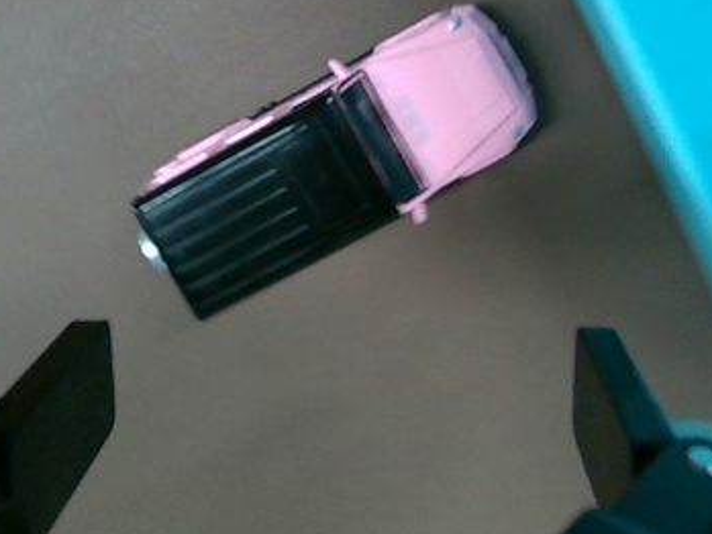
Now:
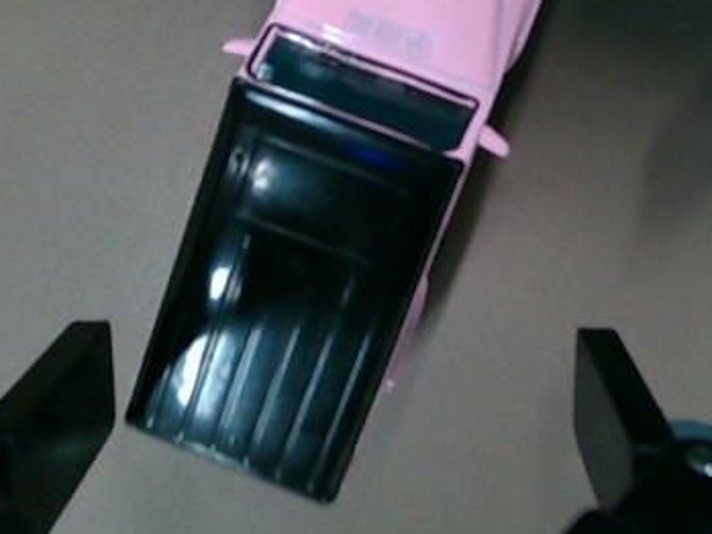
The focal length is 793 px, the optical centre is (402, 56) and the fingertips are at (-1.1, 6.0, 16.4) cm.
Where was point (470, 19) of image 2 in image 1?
[457, 144]
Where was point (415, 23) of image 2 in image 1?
[430, 124]
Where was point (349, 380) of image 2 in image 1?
[264, 271]
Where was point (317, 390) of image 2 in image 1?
[243, 264]
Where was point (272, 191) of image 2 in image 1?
[298, 150]
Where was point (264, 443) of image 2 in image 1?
[191, 269]
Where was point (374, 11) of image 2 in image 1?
[416, 103]
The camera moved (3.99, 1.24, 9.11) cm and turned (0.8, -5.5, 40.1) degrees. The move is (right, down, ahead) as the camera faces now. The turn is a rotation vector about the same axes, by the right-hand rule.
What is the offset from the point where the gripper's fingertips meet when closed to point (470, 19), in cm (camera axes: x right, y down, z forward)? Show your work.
In image 1: (457, 144)
Lens distortion: small
With the camera's turn undone = (457, 144) rotated by (-0.8, 5.5, -40.1) degrees = (577, 73)
Disparity in x = 577 − 470 = 107 px
Pixels from centre = 577 − 402 = 175 px
Depth = (focal length × move right − pixels from centre × move ahead) ÷ disparity = (793 × 3.99 − 175 × 9.11) ÷ 107 = (3164.07 − 1594.25) ÷ 107 = 1569.82 ÷ 107 = 14.7 cm
Right of the camera = (x − centre x) × depth ÷ focal length = (470 − 402) × 14.7 ÷ 793 = 1.3 cm
Down from the camera = (y − centre y) × depth ÷ focal length = (19 − 56) × 14.7 ÷ 793 = -0.7 cm
From the fingertips = (right, down, depth) − fingertips = (1.3, -0.7, 14.7) − (-1.1, 6.0, 16.4) = (2.4, -6.7, -1.7) cm
Between the fingers? no
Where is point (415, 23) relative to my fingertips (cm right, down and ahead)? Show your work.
In image 1: (430, 124)
Lens distortion: small
With the camera's turn undone = (430, 124) rotated by (-0.8, 5.5, -40.1) degrees = (542, 75)
Disparity in x = 542 − 415 = 127 px
Pixels from centre = 542 − 402 = 140 px
Depth = (focal length × move right − pixels from centre × move ahead) ÷ disparity = (793 × 3.99 − 140 × 9.11) ÷ 127 = (3164.07 − 1275.4) ÷ 127 = 1888.67 ÷ 127 = 14.9 cm
Right of the camera = (x − centre x) × depth ÷ focal length = (415 − 402) × 14.9 ÷ 793 = 0.2 cm
Down from the camera = (y − centre y) × depth ÷ focal length = (23 − 56) × 14.9 ÷ 793 = -0.6 cm
From the fingertips = (right, down, depth) − fingertips = (0.2, -0.6, 14.9) − (-1.1, 6.0, 16.4) = (1.3, -6.6, -1.5) cm
Between the fingers? no
